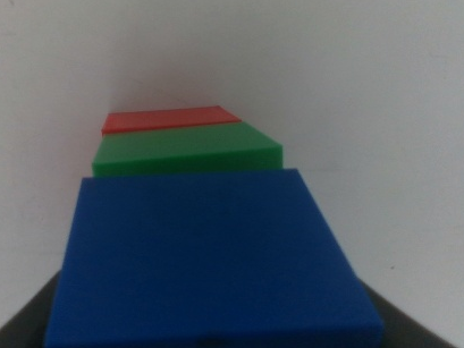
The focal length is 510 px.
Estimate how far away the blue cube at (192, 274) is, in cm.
10.4
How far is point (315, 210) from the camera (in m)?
0.131
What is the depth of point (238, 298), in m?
0.100
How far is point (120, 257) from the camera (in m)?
0.107
